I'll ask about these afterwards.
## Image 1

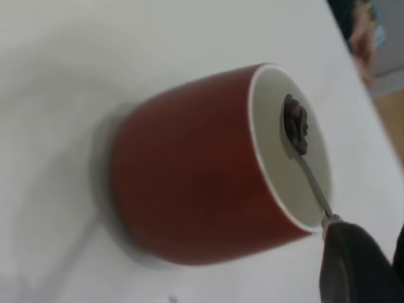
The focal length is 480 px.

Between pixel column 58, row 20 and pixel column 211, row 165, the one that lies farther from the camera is pixel column 58, row 20.
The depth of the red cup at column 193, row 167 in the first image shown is 20.9 cm.
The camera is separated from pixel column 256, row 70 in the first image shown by 22.3 cm.
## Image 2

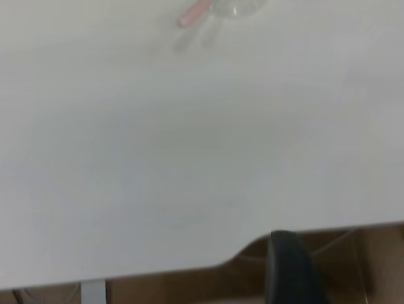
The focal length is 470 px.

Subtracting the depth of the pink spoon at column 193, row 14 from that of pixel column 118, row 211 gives -7.1 cm.
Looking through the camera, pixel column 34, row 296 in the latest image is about 124.6 cm away.
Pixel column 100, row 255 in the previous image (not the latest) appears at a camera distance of 23.5 cm.
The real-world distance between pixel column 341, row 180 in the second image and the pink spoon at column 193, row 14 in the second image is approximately 24.3 cm.
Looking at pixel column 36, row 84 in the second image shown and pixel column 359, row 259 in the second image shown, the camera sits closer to pixel column 36, row 84 in the second image shown.
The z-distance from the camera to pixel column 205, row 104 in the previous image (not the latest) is 21.5 cm.
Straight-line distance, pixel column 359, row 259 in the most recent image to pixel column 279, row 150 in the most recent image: 89.4 cm.
